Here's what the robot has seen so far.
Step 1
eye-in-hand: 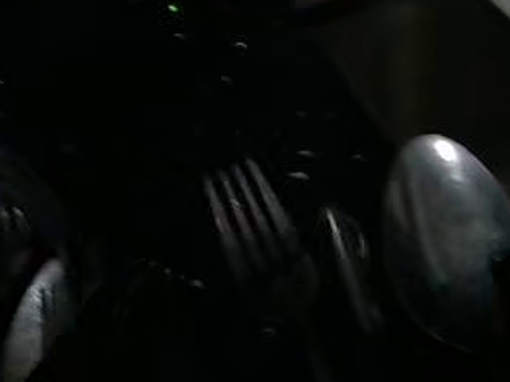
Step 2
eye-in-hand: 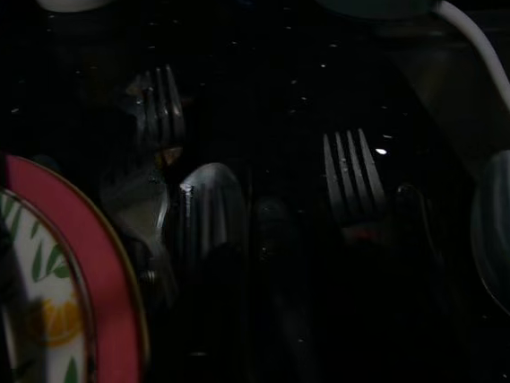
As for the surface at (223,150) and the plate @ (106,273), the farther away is the surface at (223,150).
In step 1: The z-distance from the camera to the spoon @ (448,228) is eighteen centimetres.
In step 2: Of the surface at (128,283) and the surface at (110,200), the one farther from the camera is the surface at (110,200).
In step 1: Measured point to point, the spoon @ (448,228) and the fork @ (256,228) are seven centimetres apart.
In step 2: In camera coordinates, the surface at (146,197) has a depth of fifteen centimetres.
